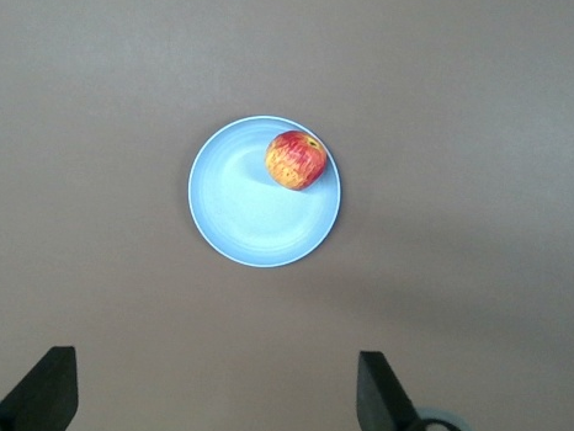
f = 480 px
The distance between the camera and the apple seen at [296, 159] comes out to 22 inches.
The distance between the camera and the light blue plate seen at [244, 212] comes out to 26 inches.
In this image, the depth of the spot at [62, 367] is roughly 5 inches.
